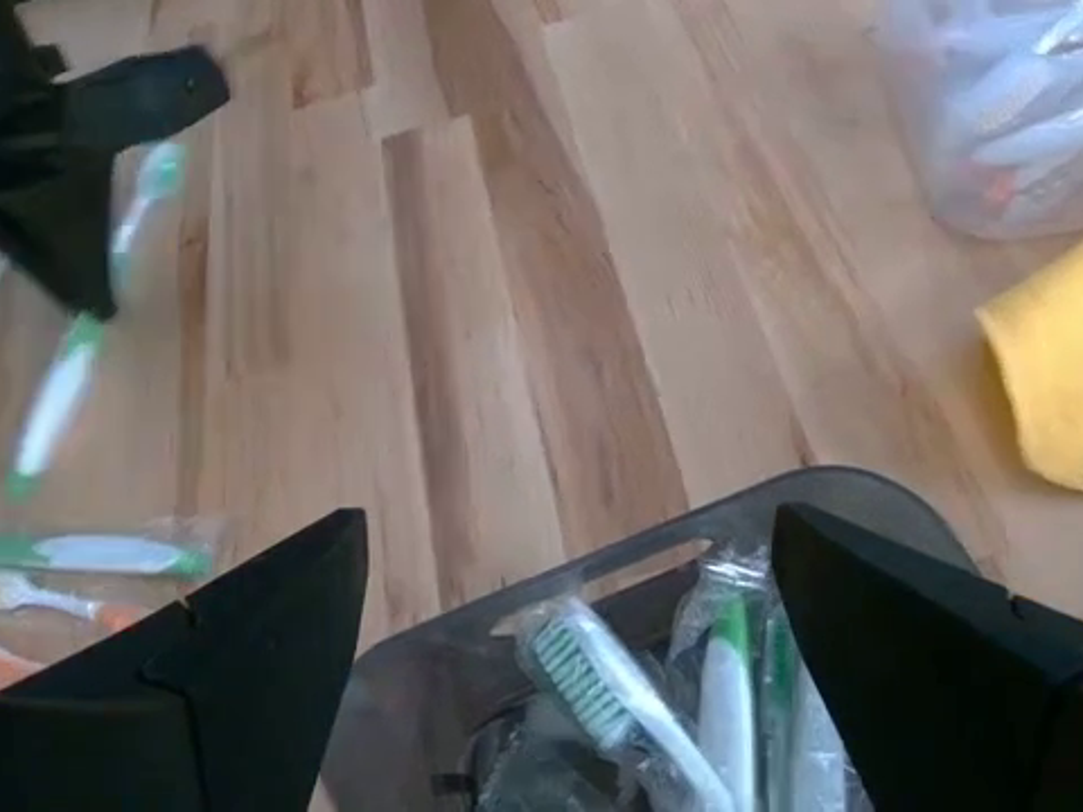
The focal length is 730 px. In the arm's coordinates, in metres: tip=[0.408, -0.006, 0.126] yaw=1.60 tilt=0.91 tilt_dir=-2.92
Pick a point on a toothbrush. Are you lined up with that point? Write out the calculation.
Toothbrush: pixel (594, 675)
Spot straight below the gripper: (629, 635)
Error right in the image ≈ -0.008 m
Error up in the image ≈ -0.010 m
Image right, in the arm's axes = (cos(yaw), sin(yaw)) = (cos(1.60), sin(1.60)) = (-0.029, 1.000)
Image up, in the arm's axes = (-sin(yaw), cos(yaw)) = (-1.000, -0.029)
Move = error right × image right + error up × image up = -0.008 × (-0.029, 1.000) + (-0.010) × (-1.000, -0.029) = (0.010, -0.008) m
New position = tip + move = (0.408, -0.006) + (0.010, -0.008) = (0.418, -0.014) m
Length of the move = √(0.010² + (-0.008)²) = 0.013 m
Lined up (within 0.02 m)? 0.013 < 0.02, so yes
